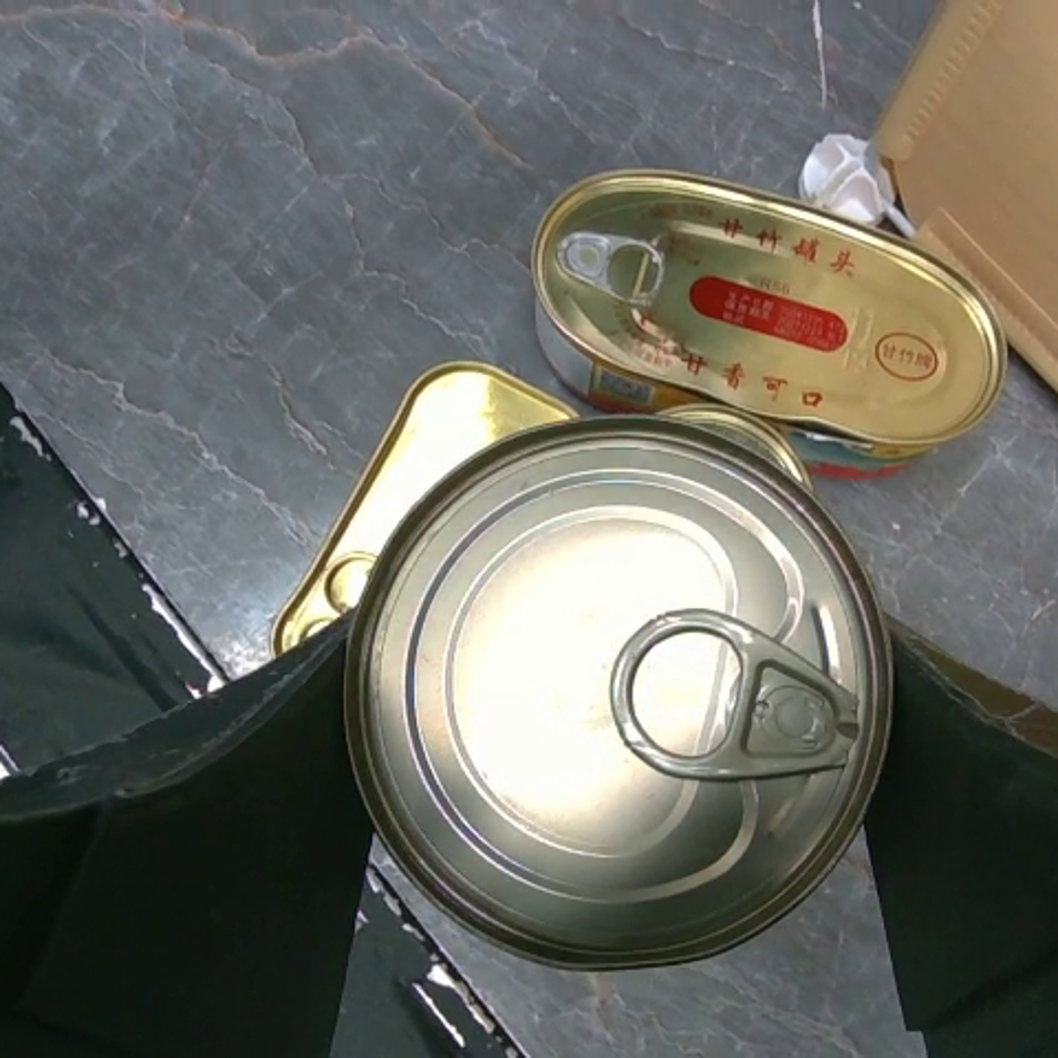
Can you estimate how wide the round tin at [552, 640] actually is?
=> 0.073 m
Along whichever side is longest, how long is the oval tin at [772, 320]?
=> 0.145 m
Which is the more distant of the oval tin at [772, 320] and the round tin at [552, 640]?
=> the oval tin
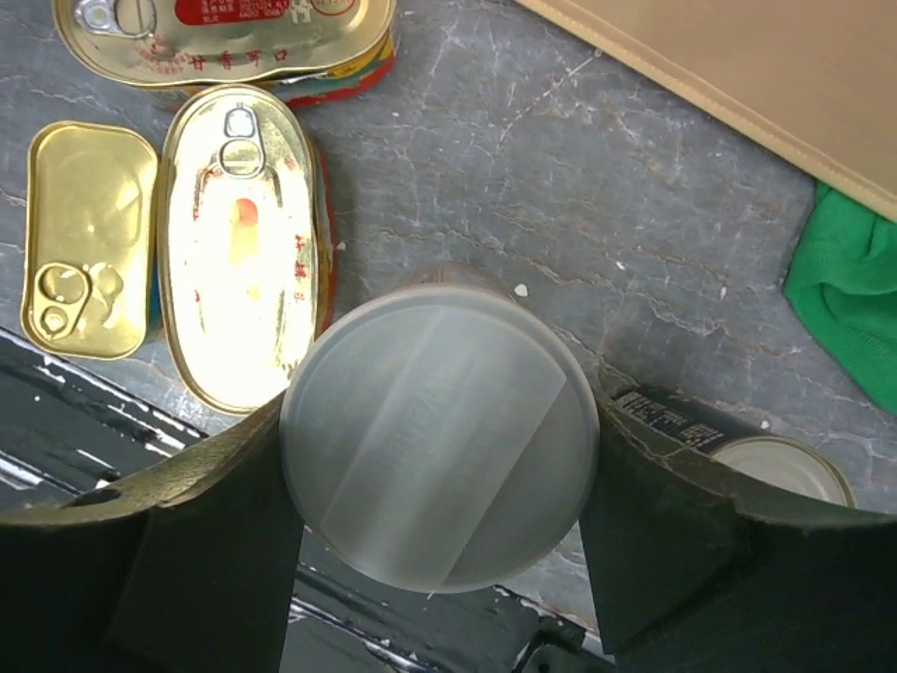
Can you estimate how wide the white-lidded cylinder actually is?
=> 0.066 m
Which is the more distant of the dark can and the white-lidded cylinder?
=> the dark can
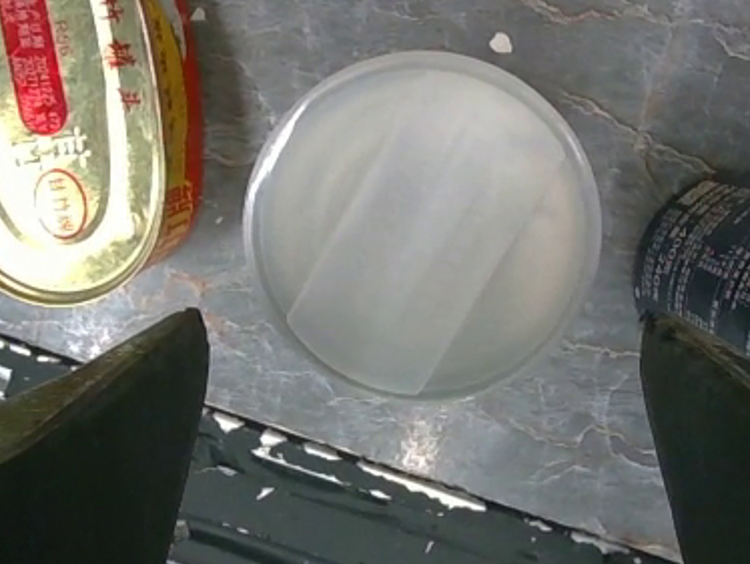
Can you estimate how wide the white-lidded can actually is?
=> 0.064 m
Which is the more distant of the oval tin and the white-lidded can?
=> the oval tin
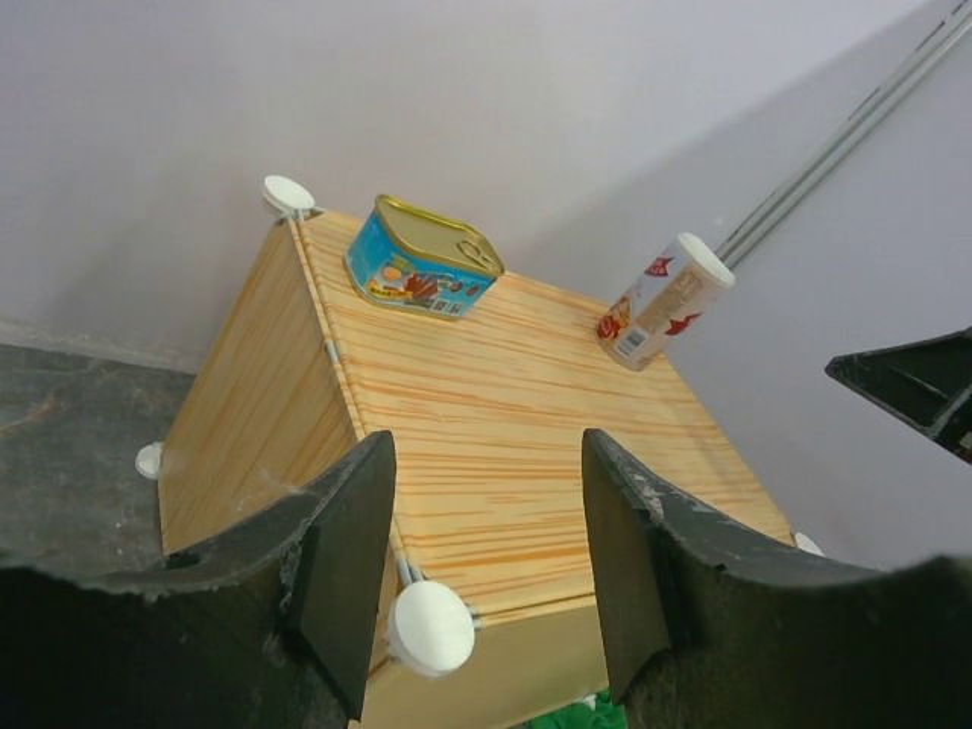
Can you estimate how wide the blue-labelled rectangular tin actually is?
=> 0.095 m
